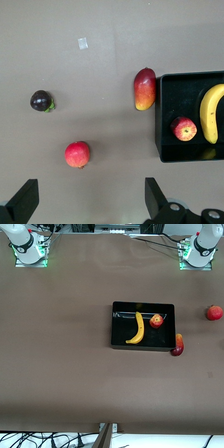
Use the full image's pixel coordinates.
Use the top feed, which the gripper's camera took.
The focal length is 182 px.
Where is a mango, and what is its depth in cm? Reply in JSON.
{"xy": [144, 88], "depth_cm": 49.2}
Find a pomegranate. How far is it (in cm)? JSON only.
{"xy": [78, 155], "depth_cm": 53.7}
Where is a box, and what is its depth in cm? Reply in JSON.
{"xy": [157, 122], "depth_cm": 52.1}
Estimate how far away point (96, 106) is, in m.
0.568
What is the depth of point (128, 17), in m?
0.508
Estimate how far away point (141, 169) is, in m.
0.613
